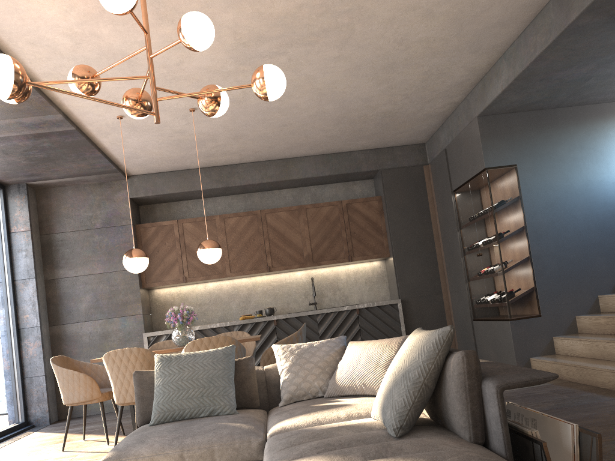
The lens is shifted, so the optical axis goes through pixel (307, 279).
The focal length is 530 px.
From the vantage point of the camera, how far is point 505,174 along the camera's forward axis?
5.61m

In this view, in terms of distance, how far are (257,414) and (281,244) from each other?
4.27m

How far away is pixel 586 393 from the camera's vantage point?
419 centimetres

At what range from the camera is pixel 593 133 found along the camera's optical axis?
5.71 m

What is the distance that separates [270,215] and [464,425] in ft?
18.3

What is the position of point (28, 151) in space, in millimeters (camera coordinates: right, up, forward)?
(-2950, 1350, 5609)

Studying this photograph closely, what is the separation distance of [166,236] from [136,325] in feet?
4.09

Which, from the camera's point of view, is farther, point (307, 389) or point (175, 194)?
point (175, 194)

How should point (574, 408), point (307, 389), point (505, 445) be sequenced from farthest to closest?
point (574, 408)
point (307, 389)
point (505, 445)

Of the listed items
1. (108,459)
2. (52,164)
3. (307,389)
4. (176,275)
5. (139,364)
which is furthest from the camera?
(176,275)

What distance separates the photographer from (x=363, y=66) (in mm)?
4780

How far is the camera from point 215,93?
313cm

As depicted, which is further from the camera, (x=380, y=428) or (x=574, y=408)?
(x=574, y=408)

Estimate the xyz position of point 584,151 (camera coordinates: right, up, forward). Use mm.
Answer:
(2974, 1369, 5691)

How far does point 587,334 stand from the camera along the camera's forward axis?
5285 mm

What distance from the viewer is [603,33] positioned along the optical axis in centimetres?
410

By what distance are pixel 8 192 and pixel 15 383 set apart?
2.35 meters

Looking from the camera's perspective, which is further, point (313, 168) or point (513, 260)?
point (313, 168)

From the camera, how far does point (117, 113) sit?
507cm

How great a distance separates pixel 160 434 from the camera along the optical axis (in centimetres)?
282

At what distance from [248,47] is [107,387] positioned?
3356mm

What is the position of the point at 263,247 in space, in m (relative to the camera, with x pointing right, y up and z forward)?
(-0.60, 0.43, 7.24)

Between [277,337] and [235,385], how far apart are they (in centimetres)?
411
